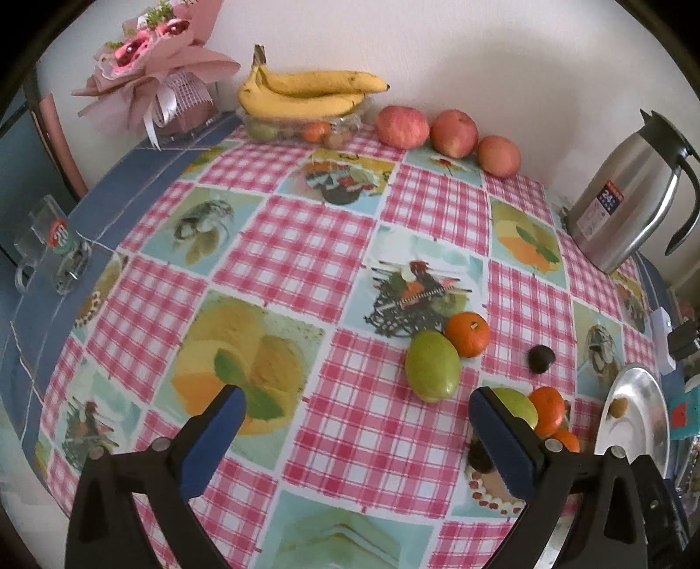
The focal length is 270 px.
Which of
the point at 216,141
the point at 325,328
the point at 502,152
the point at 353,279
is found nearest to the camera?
the point at 325,328

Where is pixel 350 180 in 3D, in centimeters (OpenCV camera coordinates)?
(-0.6, -15.1, 29.4)

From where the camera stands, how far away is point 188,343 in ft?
0.632

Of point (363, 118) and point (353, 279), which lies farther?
point (363, 118)

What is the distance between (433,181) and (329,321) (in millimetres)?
231

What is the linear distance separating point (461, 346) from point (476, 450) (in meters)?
0.080

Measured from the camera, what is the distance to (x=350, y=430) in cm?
17.6

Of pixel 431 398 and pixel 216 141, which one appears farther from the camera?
pixel 216 141

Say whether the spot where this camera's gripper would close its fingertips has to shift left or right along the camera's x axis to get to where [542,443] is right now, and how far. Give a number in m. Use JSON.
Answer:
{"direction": "right", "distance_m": 0.060}

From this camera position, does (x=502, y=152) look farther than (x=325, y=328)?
Yes

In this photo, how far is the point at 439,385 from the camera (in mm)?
163

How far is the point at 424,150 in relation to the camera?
35.7 centimetres

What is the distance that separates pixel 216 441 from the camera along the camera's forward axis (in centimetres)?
7.5

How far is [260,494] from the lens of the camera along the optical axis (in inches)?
5.74

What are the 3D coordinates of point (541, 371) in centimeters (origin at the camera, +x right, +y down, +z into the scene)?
(16.5, 5.6, 19.3)

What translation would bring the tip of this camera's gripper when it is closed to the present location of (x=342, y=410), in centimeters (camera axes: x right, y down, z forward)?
(-0.9, 3.8, 5.1)

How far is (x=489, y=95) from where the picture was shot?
0.925 ft

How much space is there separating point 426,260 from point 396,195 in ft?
0.311

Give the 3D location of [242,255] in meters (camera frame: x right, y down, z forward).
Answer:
(-0.108, -0.051, 0.237)

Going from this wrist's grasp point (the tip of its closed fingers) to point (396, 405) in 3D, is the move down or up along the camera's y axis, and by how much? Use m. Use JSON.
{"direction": "down", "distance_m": 0.036}

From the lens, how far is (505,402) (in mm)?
159

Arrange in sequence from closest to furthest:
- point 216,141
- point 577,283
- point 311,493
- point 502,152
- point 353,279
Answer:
point 311,493, point 353,279, point 577,283, point 502,152, point 216,141

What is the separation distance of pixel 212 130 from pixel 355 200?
1.154 ft

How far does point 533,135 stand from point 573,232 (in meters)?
0.176

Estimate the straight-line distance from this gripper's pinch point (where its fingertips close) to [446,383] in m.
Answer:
0.070

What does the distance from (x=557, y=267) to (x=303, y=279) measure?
0.300 metres

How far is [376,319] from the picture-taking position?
0.217 m
